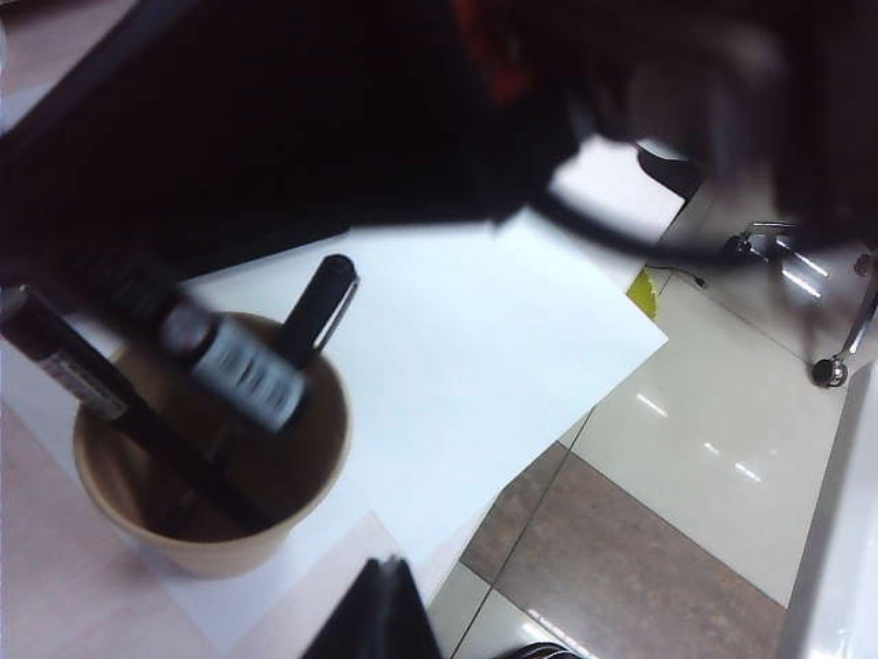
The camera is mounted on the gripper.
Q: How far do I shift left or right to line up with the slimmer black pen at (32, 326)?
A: 9.1 centimeters to the left.
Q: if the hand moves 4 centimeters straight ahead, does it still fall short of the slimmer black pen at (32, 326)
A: Yes.
